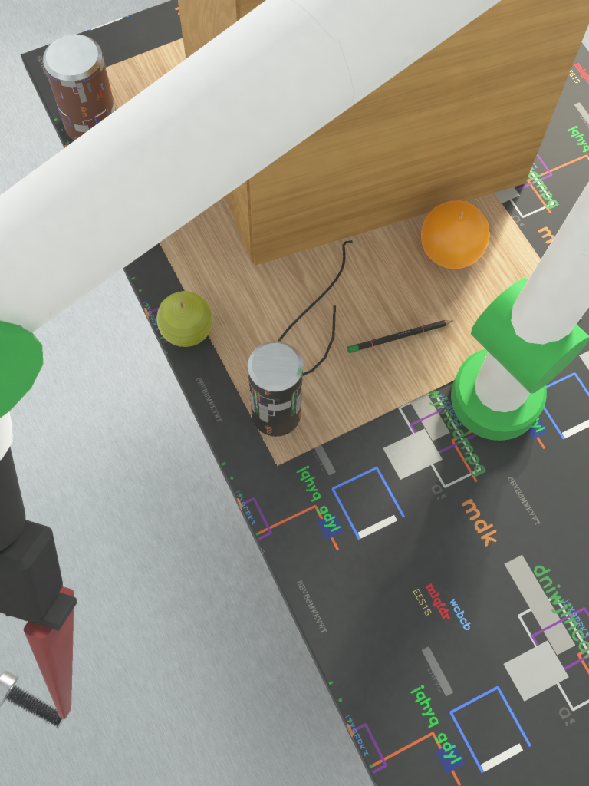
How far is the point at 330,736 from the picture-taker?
1.674 metres

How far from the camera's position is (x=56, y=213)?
0.401 metres

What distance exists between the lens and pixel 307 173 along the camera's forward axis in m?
0.977

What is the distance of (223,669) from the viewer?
67.55 inches

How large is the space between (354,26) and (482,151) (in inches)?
27.75

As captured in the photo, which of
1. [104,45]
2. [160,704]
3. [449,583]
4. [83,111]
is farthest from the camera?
[160,704]

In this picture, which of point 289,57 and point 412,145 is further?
point 412,145

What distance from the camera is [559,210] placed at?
1143 mm

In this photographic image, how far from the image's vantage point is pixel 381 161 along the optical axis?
1.004 m

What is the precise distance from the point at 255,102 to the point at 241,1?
392 mm

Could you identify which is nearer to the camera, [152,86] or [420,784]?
[152,86]

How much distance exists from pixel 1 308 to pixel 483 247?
29.37 inches

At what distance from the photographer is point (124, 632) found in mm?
1739

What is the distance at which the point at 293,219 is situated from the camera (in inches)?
41.24

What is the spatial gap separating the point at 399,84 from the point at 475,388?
32.1 cm

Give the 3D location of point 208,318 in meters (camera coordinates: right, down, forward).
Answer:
(-0.093, -0.080, 1.035)

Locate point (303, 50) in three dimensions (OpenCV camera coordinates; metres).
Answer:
(0.004, -0.139, 0.387)

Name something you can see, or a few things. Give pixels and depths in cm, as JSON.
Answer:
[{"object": "bolt", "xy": [25, 699], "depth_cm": 63.7}, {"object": "pencil", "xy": [397, 335], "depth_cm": 106.7}]
